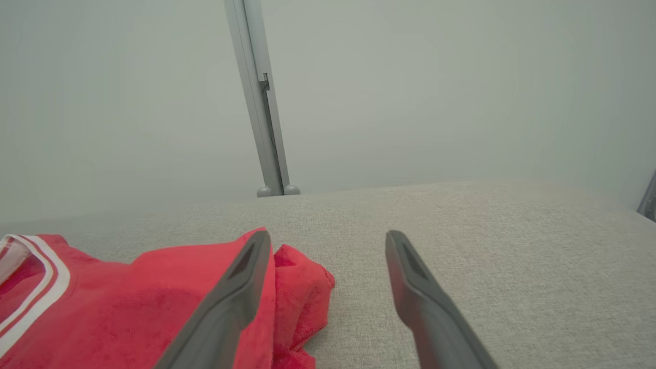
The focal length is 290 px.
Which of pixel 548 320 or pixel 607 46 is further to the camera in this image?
pixel 607 46

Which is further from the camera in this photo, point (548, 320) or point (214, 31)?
point (214, 31)

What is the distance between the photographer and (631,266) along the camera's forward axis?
22.7 cm

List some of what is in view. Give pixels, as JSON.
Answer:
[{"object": "garment", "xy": [123, 317]}]

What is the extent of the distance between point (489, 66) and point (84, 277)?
75.7 cm

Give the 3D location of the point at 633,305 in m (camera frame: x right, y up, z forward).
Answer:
(0.218, -0.086, 0.191)

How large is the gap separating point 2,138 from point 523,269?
1.109 m

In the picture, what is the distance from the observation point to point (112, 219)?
0.385m

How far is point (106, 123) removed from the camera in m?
0.679

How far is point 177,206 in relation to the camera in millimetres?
406

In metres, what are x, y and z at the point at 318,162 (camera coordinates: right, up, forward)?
(-0.026, 0.056, 0.724)

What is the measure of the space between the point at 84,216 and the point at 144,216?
11.5 cm

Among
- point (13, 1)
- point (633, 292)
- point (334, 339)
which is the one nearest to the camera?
point (334, 339)

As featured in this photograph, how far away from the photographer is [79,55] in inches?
24.49

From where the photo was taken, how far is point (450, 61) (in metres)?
0.634

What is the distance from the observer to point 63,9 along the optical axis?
58.7 cm

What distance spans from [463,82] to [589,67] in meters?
0.274

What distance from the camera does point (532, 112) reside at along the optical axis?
2.212ft
